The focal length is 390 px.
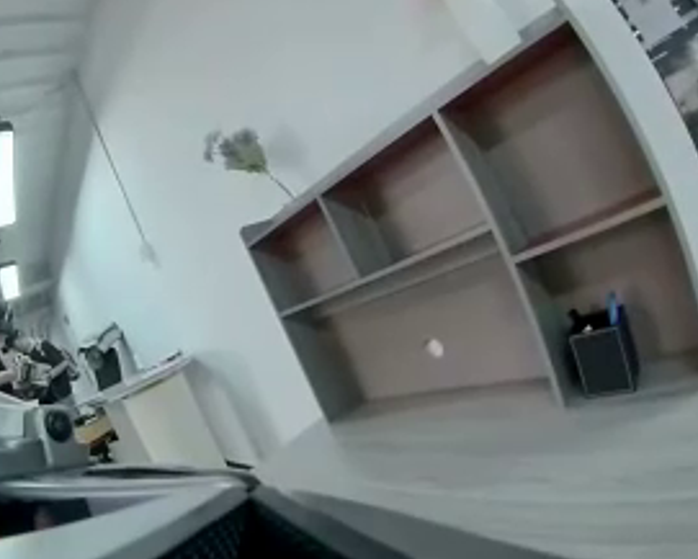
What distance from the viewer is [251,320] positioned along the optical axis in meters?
1.362

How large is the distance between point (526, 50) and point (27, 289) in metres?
4.555

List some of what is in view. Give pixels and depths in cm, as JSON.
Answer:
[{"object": "desk", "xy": [585, 475], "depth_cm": 43.8}]

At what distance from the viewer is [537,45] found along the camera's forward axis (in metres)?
0.501

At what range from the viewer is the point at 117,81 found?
1.454m

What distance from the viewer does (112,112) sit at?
5.136 feet

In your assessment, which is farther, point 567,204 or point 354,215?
point 354,215

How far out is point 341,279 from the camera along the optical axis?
98.0 centimetres

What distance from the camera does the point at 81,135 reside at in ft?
6.244

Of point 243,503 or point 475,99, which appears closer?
point 243,503

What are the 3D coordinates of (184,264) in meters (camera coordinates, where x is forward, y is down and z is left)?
(1.553, -0.072, 0.696)

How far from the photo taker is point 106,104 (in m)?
1.588

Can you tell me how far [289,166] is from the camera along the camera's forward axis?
101.7cm

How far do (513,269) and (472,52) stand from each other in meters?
0.387

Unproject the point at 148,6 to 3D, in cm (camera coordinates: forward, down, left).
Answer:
(115.7, -104.2, 68.7)

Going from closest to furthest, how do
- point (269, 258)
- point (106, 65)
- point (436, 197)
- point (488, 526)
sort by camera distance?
1. point (488, 526)
2. point (436, 197)
3. point (269, 258)
4. point (106, 65)

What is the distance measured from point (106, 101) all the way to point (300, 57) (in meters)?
1.308

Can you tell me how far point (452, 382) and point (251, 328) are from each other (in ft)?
2.524
